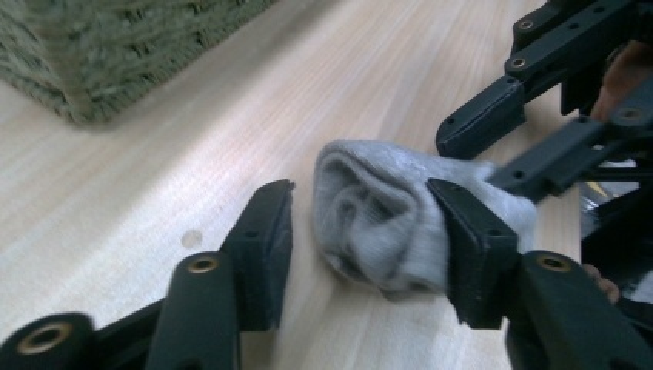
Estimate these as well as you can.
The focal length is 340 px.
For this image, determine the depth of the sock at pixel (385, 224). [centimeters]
8.5
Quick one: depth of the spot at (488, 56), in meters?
0.232
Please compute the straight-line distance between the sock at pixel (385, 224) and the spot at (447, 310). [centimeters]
6.2
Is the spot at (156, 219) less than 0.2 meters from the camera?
Yep.
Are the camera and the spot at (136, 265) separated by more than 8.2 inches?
Nope.
